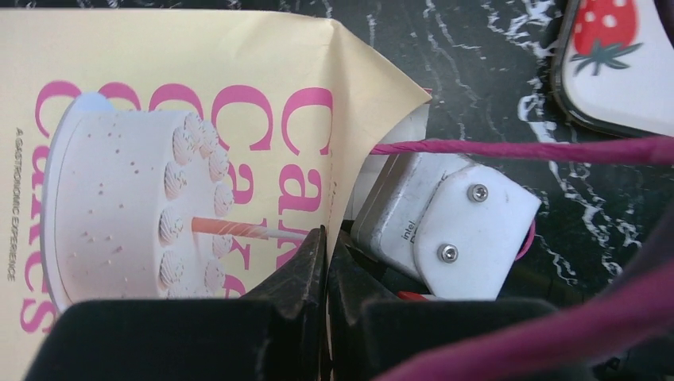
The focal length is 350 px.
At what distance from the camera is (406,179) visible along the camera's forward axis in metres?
0.10

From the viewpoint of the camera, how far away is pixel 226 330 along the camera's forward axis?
3.2cm

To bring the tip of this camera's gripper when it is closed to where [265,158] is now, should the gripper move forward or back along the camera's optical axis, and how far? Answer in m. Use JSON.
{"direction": "forward", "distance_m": 0.037}

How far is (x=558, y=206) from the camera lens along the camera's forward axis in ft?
0.91

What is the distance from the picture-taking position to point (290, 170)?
18.2 cm

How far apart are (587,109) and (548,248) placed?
0.373ft

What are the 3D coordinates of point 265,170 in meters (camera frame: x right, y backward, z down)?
(-0.036, -0.186, -0.013)

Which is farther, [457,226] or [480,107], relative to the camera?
[480,107]

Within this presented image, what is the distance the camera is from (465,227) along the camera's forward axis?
0.332 feet

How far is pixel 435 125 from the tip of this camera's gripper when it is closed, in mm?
172

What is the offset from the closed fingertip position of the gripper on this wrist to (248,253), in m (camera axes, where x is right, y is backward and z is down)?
(-0.040, -0.026, 0.012)

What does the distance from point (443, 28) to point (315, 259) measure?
24.7 cm

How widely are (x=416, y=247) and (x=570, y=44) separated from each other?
0.850ft

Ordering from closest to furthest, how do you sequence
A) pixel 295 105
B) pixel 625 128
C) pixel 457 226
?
pixel 457 226, pixel 295 105, pixel 625 128

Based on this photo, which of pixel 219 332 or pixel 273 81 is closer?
pixel 219 332

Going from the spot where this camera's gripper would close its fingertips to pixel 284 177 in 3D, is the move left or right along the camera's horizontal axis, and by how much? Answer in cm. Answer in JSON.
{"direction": "left", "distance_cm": 2.3}

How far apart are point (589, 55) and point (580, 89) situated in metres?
0.03

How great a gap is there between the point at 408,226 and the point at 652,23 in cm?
31.1

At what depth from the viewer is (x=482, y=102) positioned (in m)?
0.28

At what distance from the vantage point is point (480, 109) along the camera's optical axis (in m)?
0.28

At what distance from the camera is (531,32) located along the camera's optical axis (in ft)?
0.89

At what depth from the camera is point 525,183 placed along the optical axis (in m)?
0.28

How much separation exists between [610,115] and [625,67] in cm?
3.9

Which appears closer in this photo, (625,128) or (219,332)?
(219,332)

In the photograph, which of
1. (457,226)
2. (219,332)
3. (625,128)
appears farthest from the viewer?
(625,128)

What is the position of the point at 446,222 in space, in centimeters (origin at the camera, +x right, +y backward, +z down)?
(3.4, -10.0, 0.8)

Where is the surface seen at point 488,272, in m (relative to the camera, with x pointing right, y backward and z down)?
(0.047, -0.103, 0.024)
